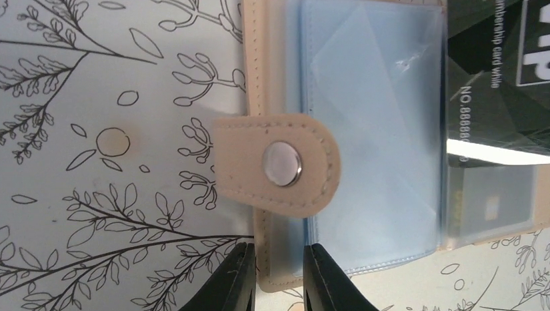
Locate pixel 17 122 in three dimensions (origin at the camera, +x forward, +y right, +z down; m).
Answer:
(0.078, -0.070, -0.009)

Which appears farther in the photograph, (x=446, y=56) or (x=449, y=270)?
(x=449, y=270)

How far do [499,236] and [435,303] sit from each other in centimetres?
4.3

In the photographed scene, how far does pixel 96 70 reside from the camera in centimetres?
8.2

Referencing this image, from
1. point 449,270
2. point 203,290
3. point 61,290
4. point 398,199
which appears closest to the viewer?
point 203,290

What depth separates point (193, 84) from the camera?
91 mm

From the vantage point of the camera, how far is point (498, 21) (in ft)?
0.294

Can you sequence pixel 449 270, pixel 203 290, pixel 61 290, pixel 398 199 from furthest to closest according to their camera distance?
pixel 449 270 → pixel 398 199 → pixel 61 290 → pixel 203 290

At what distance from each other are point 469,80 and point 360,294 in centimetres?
8.2

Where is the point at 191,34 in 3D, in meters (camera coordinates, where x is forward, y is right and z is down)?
(0.090, -0.026, -0.038)

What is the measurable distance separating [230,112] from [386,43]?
0.195ft

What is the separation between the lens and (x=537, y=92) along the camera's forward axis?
90mm

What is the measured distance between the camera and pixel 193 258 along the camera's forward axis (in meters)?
0.096

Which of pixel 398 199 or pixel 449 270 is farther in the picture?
pixel 449 270

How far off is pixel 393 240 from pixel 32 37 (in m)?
0.132

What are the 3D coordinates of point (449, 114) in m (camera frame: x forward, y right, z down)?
(0.103, 0.063, -0.015)

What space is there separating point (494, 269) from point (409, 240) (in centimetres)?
7.3

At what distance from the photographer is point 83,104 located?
0.082 metres

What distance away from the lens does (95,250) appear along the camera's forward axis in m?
0.087

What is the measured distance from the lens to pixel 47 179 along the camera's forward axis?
0.081 meters

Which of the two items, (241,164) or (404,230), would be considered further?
(404,230)

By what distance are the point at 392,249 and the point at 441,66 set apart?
0.238 ft

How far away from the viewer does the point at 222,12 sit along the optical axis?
92 mm
